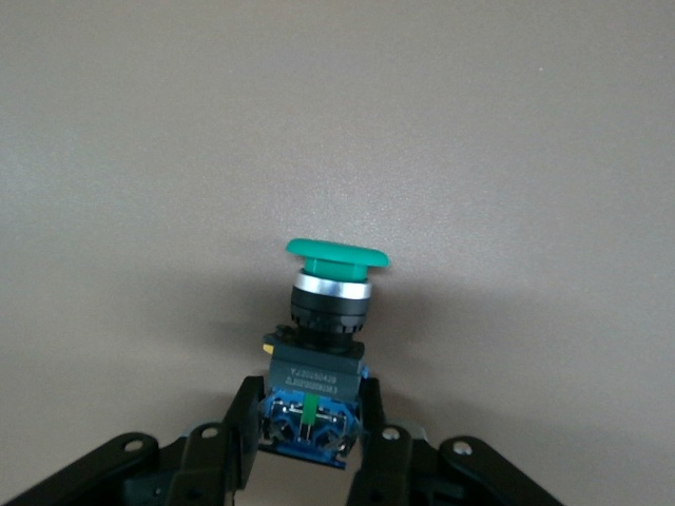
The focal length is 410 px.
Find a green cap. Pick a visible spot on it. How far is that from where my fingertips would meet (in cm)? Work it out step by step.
Where the fingertips would meet: pixel (313, 403), depth ≈ 16.4 cm
Green cap: pixel (329, 260), depth ≈ 14.8 cm
Ahead = object depth - fingertip depth = 14.8 - 16.4 = -1.6 cm
Right of the fingertips ≈ 0.7 cm
Down from the fingertips ≈ -5.7 cm
Distance = √(ahead² + right² + down²) = √((-1.6)² + 0.7² + (-5.7)²) = 6.0 cm
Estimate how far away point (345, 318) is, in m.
0.14
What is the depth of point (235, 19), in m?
0.18
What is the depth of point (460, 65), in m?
0.17
